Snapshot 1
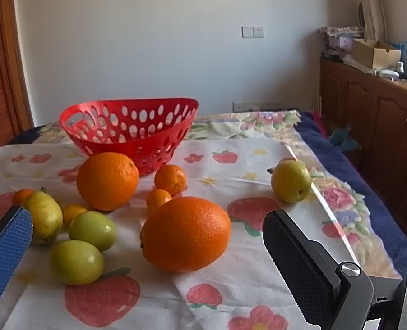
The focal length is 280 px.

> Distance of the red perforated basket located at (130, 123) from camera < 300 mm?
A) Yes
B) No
B
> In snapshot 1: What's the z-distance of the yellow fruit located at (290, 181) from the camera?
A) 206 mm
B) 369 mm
B
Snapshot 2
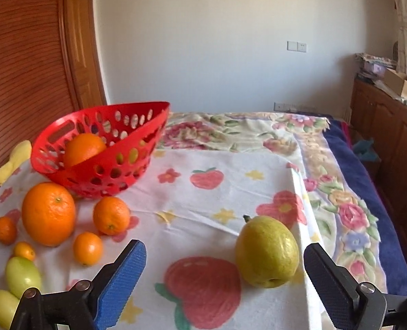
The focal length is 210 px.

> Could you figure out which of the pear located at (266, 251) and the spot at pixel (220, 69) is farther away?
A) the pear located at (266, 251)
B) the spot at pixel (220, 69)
B
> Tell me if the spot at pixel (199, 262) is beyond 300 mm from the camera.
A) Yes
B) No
B
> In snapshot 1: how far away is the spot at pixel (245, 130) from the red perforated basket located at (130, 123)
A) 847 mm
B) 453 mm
A
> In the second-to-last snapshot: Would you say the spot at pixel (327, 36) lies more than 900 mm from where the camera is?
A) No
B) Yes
B
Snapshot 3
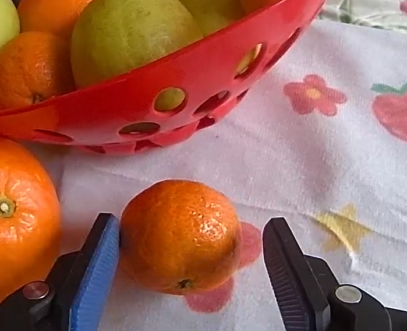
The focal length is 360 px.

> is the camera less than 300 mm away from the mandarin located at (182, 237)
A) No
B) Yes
B
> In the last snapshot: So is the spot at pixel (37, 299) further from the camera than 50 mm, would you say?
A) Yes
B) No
A
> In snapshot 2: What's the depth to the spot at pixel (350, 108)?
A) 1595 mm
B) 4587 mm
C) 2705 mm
A
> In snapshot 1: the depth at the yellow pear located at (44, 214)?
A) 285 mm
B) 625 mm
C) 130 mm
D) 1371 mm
A
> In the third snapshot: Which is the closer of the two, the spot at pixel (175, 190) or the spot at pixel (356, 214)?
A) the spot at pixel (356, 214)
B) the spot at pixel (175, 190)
B
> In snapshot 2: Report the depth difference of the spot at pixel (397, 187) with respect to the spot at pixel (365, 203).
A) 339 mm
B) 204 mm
A
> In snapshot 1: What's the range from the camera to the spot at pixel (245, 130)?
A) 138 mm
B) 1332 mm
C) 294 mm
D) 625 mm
B
